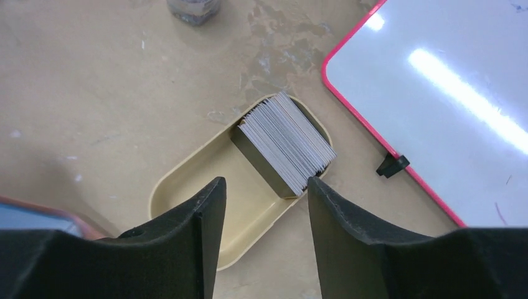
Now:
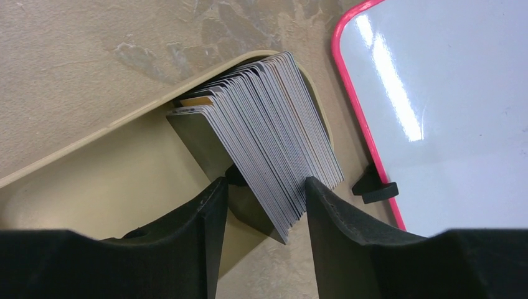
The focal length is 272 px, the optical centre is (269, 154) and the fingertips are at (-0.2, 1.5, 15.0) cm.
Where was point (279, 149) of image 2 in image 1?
[287, 142]
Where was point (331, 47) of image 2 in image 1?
[323, 80]
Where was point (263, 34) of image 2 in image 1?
[280, 87]
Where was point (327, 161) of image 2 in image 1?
[321, 145]
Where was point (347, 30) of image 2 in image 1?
[328, 66]
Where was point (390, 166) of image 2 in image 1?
[396, 145]
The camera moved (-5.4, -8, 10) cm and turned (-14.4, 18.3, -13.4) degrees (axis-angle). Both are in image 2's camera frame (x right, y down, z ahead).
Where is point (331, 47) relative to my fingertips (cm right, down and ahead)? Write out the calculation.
Match in image 1: (323, 80)
Lens distortion: small
Without the rotation = (323, 80) rotated by (14.4, -18.3, 13.4) degrees = (262, 8)
Parallax in x = 262 − 331 = -69 px
Pixels from centre = 262 − 269 = -7 px
Depth = (focal length × move right − pixels from centre × move ahead) ÷ parallax = (272 × (-5.4) − (-7) × 10) ÷ (-69) = (-1468.8 − (-70)) ÷ (-69) = -1398.8 ÷ (-69) = 20.3 cm
Right of the camera = (x − centre x) × depth ÷ focal length = (331 − 269) × 20.3 ÷ 272 = 4.6 cm
Down from the camera = (y − centre y) × depth ÷ focal length = (47 − 154) × 20.3 ÷ 272 = -8.0 cm
Offset = (right, down, depth) − fingertips = (4.6, -8.0, 20.3) − (-0.2, 1.5, 15.0) = (4.8, -9.5, 5.3) cm
Is that point where the fingertips would close? no
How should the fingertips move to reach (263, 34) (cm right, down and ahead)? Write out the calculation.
Match in image 1: (280, 87)
Lens distortion: small
Without the rotation = (280, 87) rotated by (14.4, -18.3, 13.4) degrees = (215, -1)
Parallax in x = 215 − 263 = -48 px
Pixels from centre = 215 − 269 = -54 px
Depth = (focal length × move right − pixels from centre × move ahead) ÷ parallax = (272 × (-5.4) − (-54) × 10) ÷ (-48) = (-1468.8 − (-540)) ÷ (-48) = -928.8 ÷ (-48) = 19.3 cm
Right of the camera = (x − centre x) × depth ÷ focal length = (263 − 269) × 19.3 ÷ 272 = -0.4 cm
Down from the camera = (y − centre y) × depth ÷ focal length = (34 − 154) × 19.3 ÷ 272 = -8.5 cm
Offset = (right, down, depth) − fingertips = (-0.4, -8.5, 19.3) − (-0.2, 1.5, 15.0) = (-0.2, -10.0, 4.3) cm
Is that point where the fingertips would close? no
